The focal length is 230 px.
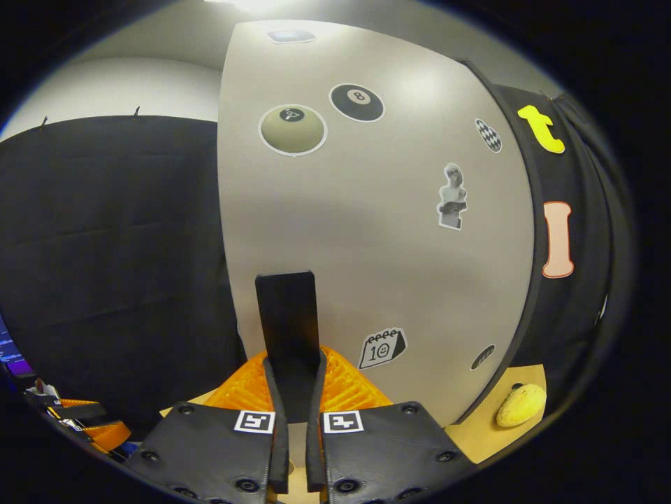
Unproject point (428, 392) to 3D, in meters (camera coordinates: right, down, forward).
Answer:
(0.110, 0.168, 0.184)

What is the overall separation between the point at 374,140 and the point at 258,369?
183 millimetres

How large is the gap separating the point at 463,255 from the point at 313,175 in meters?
0.14

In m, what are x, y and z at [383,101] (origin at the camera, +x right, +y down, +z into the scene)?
(0.047, -0.142, 0.145)

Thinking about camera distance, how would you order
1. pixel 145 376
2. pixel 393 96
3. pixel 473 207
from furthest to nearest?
pixel 145 376
pixel 473 207
pixel 393 96

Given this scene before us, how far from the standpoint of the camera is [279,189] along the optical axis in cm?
13.1

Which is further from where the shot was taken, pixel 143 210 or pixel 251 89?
pixel 143 210

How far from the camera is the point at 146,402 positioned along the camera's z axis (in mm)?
359

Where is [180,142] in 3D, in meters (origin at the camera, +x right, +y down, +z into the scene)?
(-0.540, -0.468, 0.580)

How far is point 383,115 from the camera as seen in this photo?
14.6 centimetres

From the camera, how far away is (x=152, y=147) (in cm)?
48.3

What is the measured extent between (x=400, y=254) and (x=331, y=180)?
0.243 ft

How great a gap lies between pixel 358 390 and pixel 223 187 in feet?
0.49

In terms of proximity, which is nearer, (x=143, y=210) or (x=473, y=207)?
(x=473, y=207)

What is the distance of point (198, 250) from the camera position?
0.65 m

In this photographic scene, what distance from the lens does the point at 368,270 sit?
0.15 metres

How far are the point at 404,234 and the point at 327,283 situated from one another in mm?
68

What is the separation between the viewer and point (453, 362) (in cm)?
18.8

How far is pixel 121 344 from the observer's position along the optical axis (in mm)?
364

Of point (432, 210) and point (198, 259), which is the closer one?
point (432, 210)

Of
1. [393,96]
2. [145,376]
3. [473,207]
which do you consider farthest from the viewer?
[145,376]

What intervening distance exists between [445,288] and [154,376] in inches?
31.82

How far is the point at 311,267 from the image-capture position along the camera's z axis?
0.457 feet
